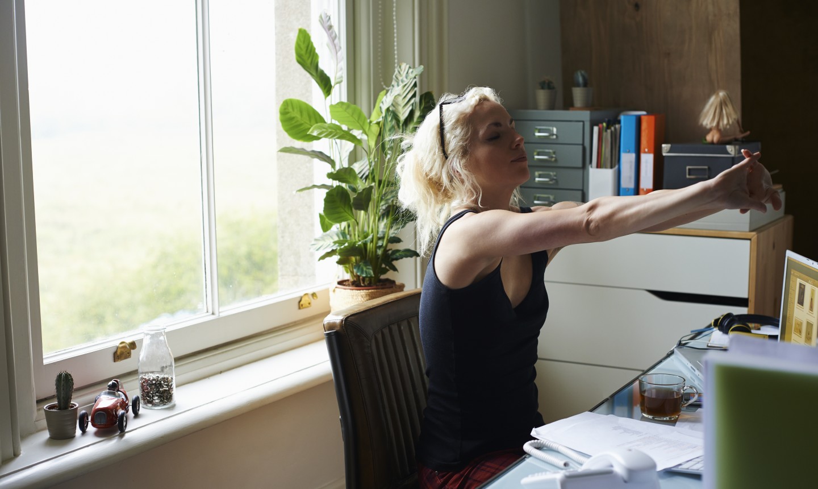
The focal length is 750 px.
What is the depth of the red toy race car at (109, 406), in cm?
164.8
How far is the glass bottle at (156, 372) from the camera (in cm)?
178.7
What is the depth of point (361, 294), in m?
2.244
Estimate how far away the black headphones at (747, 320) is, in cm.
183.4
